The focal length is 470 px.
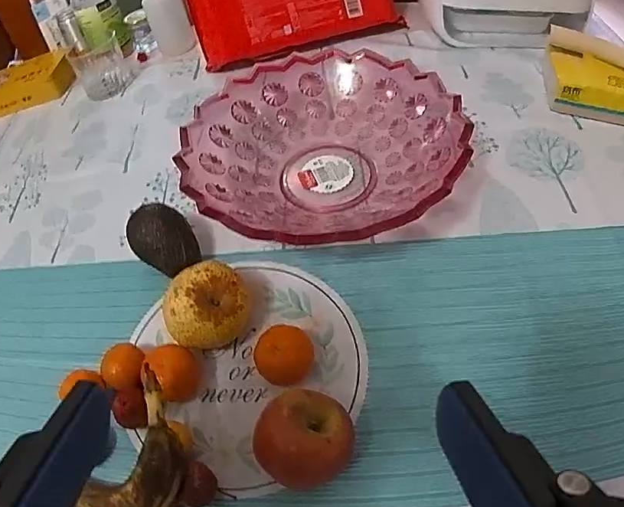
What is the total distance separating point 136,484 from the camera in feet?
0.891

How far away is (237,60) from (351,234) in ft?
1.300

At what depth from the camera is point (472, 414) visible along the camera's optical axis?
100 millimetres

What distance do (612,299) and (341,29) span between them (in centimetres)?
49.1

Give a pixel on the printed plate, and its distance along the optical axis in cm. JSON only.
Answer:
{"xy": [333, 312], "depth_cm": 38.5}

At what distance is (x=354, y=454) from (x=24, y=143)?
25.11 inches

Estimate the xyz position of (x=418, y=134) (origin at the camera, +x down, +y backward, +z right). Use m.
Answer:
(-0.120, -0.456, 0.109)

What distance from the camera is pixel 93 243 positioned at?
0.462 metres

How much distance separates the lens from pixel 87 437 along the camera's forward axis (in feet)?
0.314

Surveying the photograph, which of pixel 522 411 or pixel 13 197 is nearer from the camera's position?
pixel 522 411

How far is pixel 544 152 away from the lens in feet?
1.531

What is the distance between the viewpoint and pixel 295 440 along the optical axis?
275mm

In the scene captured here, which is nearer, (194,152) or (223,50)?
(194,152)

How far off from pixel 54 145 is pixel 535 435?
2.218 ft

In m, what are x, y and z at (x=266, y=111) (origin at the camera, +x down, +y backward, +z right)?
(-0.158, -0.502, -0.049)

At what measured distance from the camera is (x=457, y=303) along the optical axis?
0.376 metres

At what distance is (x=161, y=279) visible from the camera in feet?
1.394

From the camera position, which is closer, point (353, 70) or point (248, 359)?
point (248, 359)
